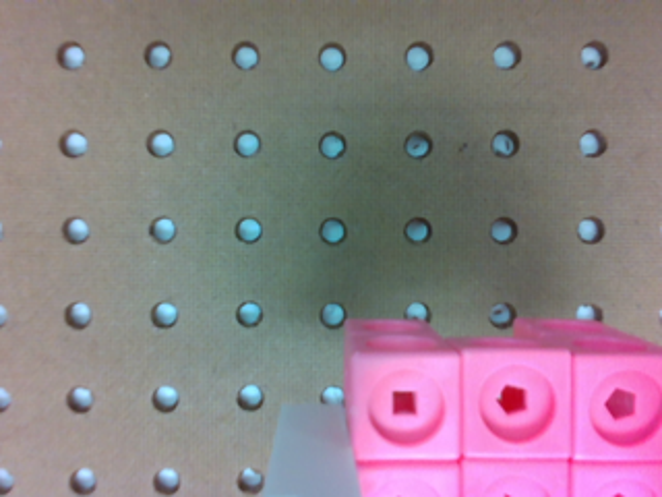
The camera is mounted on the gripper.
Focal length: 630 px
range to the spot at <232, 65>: 18.4 centimetres
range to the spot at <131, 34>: 18.4 centimetres
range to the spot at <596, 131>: 18.6 centimetres
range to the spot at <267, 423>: 19.1 centimetres
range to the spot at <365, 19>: 18.3 centimetres
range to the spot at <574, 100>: 18.5 centimetres
